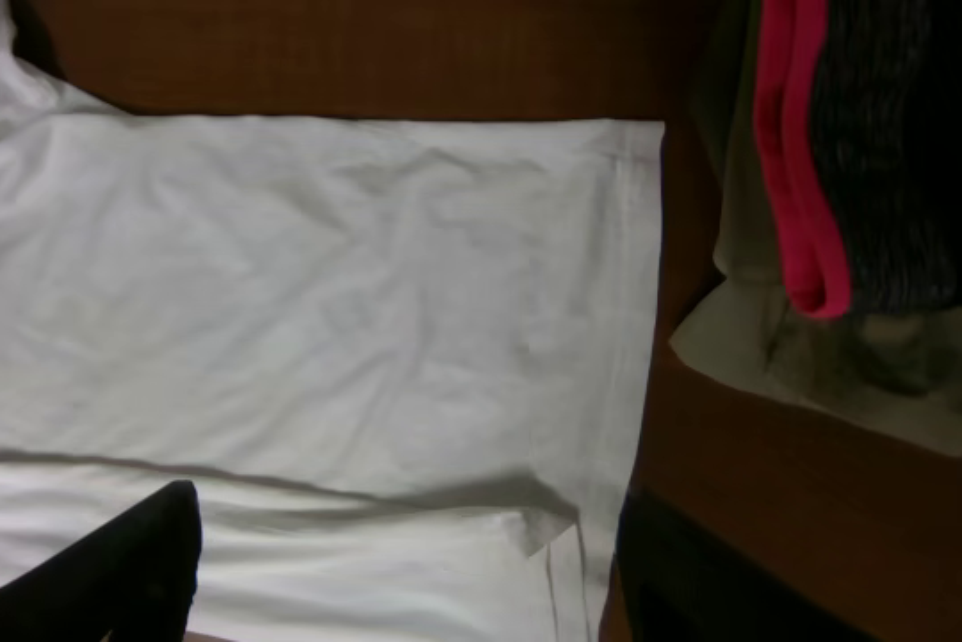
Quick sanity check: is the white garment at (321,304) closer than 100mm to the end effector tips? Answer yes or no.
No

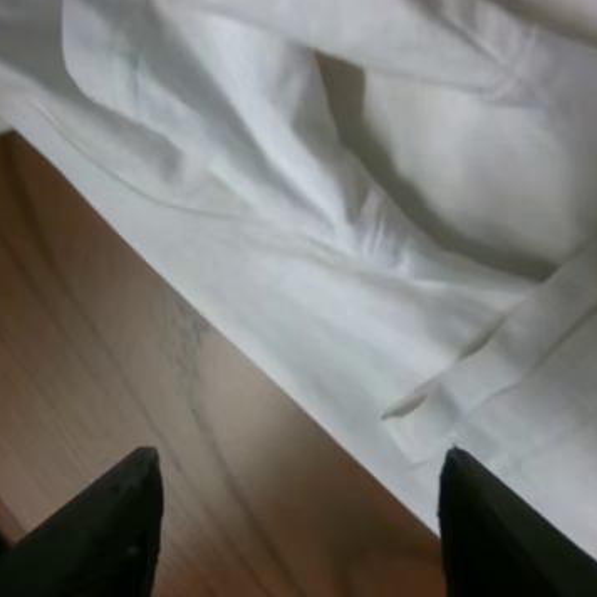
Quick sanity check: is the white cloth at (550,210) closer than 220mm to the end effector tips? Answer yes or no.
Yes

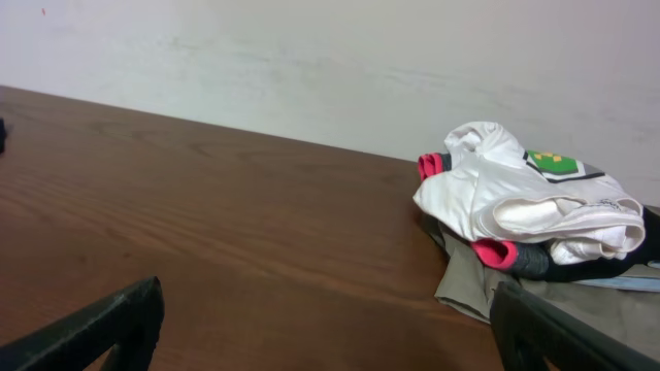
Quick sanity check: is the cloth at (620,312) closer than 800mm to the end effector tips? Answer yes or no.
Yes

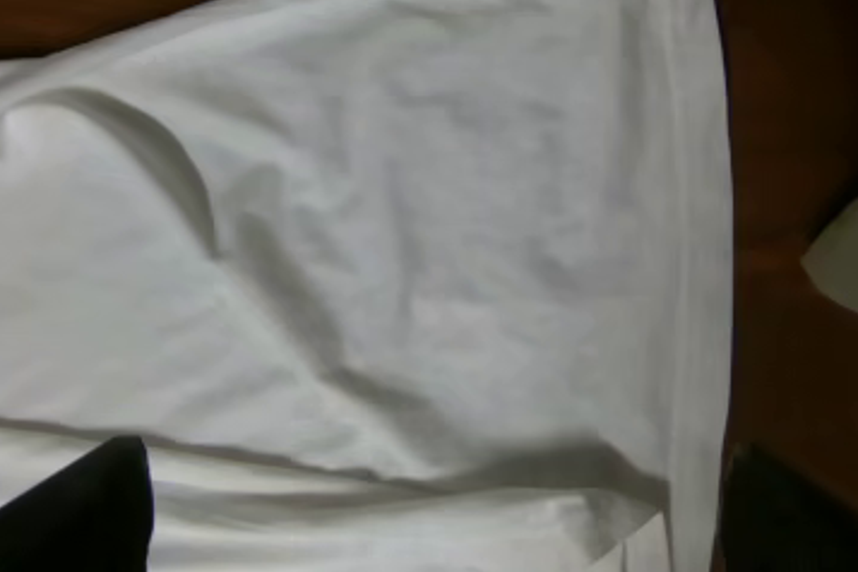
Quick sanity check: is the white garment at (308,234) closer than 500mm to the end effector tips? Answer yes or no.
Yes

